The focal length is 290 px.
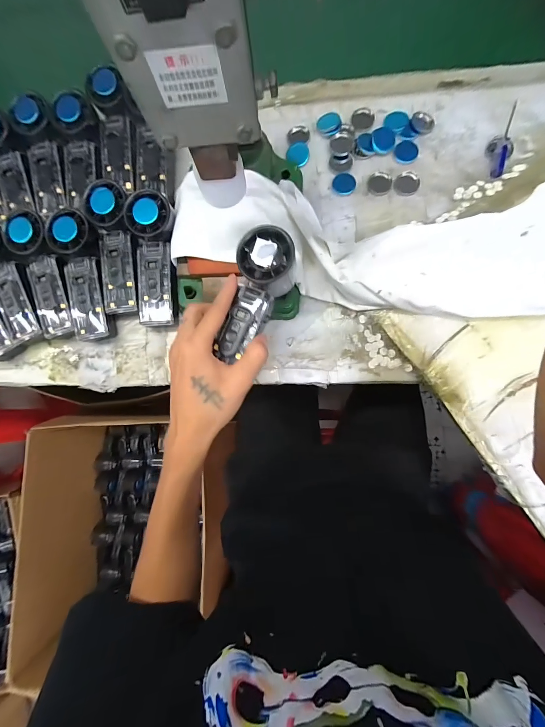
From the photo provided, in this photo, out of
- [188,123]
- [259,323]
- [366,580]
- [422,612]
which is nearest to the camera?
[188,123]

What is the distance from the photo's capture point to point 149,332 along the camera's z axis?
38.4 cm

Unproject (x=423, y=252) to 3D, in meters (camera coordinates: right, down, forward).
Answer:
(0.182, -0.134, 0.344)

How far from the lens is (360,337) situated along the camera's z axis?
0.349 meters

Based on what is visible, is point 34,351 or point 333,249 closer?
point 333,249

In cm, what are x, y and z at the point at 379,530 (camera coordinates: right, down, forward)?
(15.7, 24.6, 42.1)

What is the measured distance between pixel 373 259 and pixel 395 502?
13.68 inches

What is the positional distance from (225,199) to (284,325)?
158 millimetres

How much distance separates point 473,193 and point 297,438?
16.39 inches

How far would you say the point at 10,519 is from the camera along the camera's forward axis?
88.4 centimetres

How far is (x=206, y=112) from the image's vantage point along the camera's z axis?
0.185 m

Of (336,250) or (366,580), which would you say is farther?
(366,580)

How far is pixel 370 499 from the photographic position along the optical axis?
438mm

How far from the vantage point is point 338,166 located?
0.390m

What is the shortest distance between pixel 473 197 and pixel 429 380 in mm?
240

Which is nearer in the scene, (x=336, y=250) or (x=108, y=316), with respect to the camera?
(x=336, y=250)

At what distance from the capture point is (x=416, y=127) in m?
0.383

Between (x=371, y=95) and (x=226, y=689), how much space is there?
0.676 meters

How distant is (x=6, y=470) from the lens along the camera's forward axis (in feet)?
3.645

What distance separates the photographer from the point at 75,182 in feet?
1.256

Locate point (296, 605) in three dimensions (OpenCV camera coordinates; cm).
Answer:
(3.2, 33.1, 39.0)

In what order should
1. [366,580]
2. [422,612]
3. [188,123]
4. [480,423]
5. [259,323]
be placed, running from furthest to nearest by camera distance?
1. [366,580]
2. [422,612]
3. [480,423]
4. [259,323]
5. [188,123]

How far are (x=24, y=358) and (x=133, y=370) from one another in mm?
163
